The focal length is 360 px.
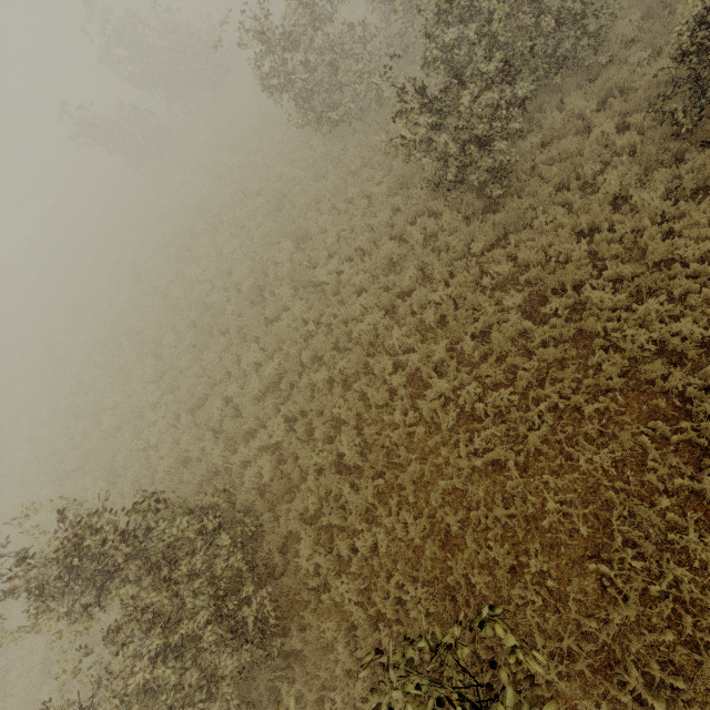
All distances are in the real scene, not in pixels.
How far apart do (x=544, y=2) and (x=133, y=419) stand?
16.5 metres

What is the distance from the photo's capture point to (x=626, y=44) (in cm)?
934

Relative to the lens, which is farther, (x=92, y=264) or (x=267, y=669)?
(x=92, y=264)

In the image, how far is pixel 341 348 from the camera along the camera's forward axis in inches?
398

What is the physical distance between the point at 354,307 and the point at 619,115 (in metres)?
7.80

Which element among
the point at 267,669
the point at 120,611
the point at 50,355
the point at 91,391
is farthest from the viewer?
the point at 50,355

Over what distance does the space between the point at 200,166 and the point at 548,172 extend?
778 inches

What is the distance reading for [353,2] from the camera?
64.9 feet

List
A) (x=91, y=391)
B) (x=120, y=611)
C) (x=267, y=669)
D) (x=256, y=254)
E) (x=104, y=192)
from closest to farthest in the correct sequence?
(x=267, y=669) < (x=120, y=611) < (x=256, y=254) < (x=91, y=391) < (x=104, y=192)

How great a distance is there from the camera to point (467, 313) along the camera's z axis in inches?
309

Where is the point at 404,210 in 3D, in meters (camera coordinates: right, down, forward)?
(1.50, -4.41, 10.82)

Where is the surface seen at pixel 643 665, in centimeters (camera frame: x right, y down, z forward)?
(403, 432, 495)

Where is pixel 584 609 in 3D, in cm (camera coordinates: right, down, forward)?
(353, 392, 547)

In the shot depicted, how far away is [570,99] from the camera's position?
31.1 feet

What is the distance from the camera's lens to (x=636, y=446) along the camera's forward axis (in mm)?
5719

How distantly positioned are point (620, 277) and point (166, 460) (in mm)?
12760

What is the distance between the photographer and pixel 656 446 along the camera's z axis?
19.2ft

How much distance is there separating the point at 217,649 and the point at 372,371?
249 inches

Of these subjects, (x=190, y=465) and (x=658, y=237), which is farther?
(x=190, y=465)

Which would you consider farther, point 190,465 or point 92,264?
point 92,264

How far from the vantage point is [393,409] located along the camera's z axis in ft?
27.9
